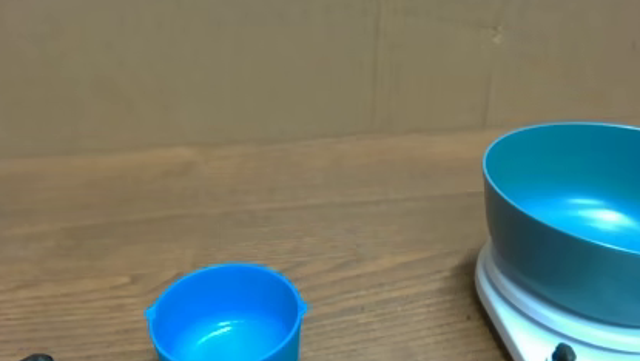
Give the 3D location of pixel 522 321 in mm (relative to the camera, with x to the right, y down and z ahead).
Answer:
(126, 89, 311)

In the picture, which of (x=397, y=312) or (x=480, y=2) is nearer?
(x=397, y=312)

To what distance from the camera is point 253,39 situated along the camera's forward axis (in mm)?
574

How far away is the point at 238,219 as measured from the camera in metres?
0.46

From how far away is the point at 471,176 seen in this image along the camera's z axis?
533 mm

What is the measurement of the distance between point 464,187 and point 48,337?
1.283 feet

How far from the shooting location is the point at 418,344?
323 millimetres

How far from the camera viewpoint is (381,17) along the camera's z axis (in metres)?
0.58

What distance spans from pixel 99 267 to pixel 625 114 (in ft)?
2.19

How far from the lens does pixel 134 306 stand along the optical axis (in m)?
0.36

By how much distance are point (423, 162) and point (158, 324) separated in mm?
368

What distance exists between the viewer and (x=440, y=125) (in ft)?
2.13

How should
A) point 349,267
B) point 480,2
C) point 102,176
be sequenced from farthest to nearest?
1. point 480,2
2. point 102,176
3. point 349,267

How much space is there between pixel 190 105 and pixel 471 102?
1.139 feet

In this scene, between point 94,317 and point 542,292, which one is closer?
point 542,292

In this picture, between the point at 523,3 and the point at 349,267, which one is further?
the point at 523,3

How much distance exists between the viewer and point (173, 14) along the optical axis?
551 millimetres

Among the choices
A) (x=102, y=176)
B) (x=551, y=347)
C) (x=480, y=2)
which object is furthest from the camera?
(x=480, y=2)

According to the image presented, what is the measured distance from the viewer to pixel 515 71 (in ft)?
2.08

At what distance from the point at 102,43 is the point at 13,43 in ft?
0.31

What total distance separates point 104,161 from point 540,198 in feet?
1.53

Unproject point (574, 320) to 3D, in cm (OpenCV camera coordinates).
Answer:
(14.7, 8.1, 28.8)

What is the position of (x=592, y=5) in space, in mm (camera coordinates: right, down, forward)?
(324, -207, 609)
